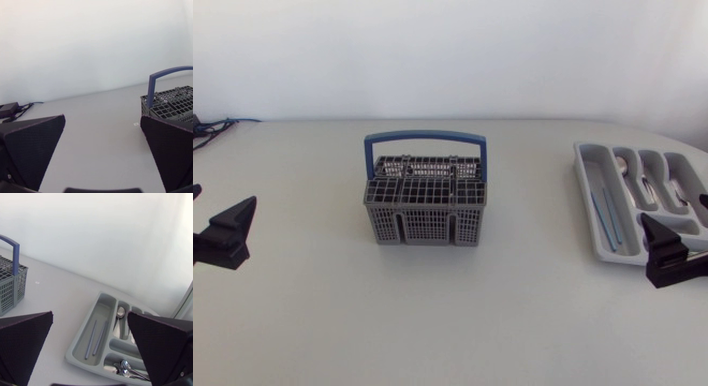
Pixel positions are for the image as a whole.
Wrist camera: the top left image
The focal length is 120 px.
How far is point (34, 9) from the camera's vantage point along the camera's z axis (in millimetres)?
545

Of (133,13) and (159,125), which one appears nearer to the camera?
(159,125)

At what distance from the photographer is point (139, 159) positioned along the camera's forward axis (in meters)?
0.291

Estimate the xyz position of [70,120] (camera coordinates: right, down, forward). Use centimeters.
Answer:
(-11.8, 11.1, 53.6)

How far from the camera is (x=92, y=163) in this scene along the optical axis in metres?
0.311

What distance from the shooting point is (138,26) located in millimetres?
645

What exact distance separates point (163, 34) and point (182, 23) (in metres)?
0.231

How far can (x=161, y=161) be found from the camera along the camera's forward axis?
0.068 m

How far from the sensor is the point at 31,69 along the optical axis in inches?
27.66

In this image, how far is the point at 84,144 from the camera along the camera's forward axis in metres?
0.388

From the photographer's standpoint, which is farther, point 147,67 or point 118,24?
point 147,67

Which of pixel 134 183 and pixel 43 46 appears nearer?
pixel 134 183

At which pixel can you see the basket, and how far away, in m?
[178,104], 0.281 m

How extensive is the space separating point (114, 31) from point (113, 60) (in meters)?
0.182

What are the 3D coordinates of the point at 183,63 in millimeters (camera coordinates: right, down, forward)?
(689, -252, 764)

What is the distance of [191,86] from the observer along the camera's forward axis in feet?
1.979

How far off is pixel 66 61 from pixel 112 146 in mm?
558

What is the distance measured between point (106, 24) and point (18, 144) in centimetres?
74.3
